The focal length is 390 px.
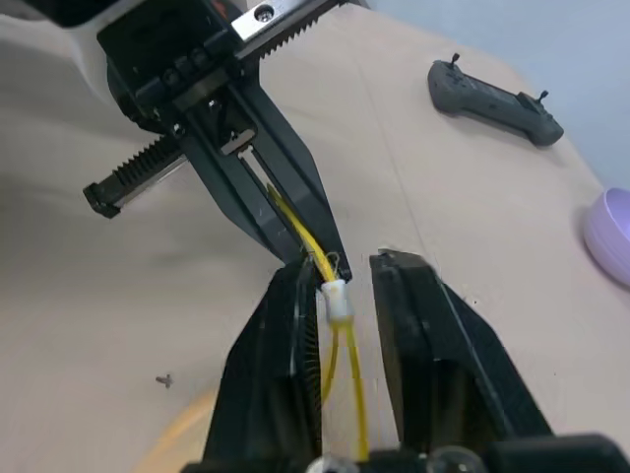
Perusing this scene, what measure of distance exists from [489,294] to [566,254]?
0.546 feet

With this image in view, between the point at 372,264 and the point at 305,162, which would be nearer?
the point at 372,264

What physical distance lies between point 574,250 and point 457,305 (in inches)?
18.40

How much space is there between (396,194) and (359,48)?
26.3 centimetres

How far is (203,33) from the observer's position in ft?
0.392

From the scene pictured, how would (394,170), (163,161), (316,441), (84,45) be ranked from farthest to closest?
1. (394,170)
2. (163,161)
3. (84,45)
4. (316,441)

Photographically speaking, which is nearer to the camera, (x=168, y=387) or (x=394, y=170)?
(x=168, y=387)

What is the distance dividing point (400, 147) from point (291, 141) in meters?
0.301

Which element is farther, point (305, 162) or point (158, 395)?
point (158, 395)

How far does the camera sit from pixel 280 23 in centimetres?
12.5

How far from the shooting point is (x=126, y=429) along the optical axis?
0.588 ft

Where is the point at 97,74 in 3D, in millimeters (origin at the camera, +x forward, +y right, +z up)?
(127, -71, 54)

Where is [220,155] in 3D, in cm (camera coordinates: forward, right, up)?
(13.6, -3.2, 2.9)

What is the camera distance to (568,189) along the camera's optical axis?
0.541 metres

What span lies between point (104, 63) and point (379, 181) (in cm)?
27.1

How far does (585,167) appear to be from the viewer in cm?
61.3

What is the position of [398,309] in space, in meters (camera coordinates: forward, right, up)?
(0.070, 0.016, -0.013)

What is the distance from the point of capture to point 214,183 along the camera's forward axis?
0.136 metres

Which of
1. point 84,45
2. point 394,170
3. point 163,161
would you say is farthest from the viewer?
point 394,170

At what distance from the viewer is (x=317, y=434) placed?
71 millimetres

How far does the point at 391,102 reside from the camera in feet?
1.525

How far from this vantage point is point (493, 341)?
0.065m
